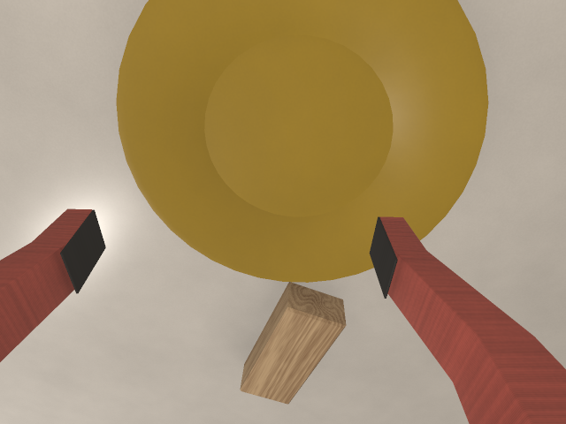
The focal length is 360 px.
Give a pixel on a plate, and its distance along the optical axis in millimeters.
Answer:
(300,124), 152 millimeters

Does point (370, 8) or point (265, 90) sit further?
point (265, 90)

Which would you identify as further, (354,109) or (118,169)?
(118,169)

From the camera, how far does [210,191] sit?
167 millimetres

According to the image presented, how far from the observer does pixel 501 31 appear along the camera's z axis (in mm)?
133

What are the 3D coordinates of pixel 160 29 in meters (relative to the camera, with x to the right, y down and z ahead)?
(-0.043, -0.064, 0.126)

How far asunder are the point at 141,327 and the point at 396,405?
19.1 cm

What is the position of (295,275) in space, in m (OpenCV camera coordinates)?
(0.006, 0.032, 0.181)

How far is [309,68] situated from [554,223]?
14.1 cm

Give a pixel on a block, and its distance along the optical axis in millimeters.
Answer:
[293, 343], 200 millimeters

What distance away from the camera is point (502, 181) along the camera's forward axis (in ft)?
0.54

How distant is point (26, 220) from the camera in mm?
193

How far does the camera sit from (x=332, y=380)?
252mm

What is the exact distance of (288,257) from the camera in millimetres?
179

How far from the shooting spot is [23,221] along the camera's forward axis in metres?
0.19

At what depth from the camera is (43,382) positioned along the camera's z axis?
0.27 meters

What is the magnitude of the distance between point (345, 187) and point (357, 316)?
0.301ft

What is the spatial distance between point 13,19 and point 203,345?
200mm

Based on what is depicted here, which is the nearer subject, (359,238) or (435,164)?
(435,164)
